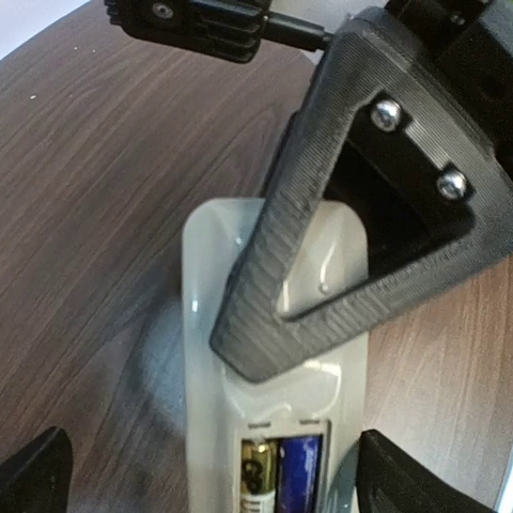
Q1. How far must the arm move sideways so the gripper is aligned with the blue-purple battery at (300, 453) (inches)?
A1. Approximately 0.9 in to the right.

